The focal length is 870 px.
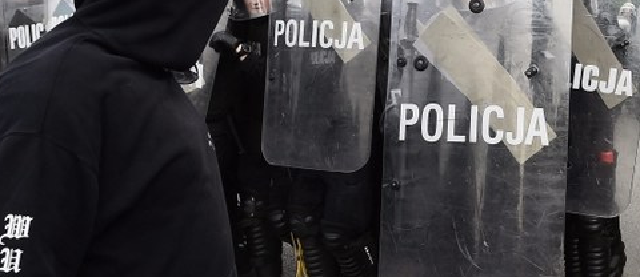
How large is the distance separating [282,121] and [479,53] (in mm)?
1699

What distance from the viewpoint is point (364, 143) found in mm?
3968

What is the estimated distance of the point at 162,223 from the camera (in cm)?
151

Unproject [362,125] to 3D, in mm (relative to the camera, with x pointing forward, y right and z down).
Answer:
(3971, 193, -58)

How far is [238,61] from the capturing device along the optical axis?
15.0ft

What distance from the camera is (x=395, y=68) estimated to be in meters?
2.71

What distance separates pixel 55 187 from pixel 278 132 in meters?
2.78

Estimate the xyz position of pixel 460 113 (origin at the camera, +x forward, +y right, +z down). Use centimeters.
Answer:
(256, 42, -7)

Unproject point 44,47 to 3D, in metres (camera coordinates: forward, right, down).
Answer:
(1.49, -0.45, -0.15)

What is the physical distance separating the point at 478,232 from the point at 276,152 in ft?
5.71

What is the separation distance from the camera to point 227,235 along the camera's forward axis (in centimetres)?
170

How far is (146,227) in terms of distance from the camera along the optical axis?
1.49 metres

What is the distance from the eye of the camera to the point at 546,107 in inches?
99.6

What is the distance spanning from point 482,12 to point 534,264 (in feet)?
2.52

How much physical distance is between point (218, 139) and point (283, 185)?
44 cm

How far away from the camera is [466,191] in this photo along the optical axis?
100 inches

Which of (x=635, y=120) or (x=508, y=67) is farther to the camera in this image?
(x=635, y=120)

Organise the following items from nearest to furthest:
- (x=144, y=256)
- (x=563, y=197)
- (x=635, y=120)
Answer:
(x=144, y=256) < (x=563, y=197) < (x=635, y=120)

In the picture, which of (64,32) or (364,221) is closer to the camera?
(64,32)

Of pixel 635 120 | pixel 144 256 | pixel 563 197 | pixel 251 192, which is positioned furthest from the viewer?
pixel 251 192

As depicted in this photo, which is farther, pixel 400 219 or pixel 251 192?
pixel 251 192

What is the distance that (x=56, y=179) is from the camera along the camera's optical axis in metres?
1.36

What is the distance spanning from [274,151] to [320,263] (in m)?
0.64
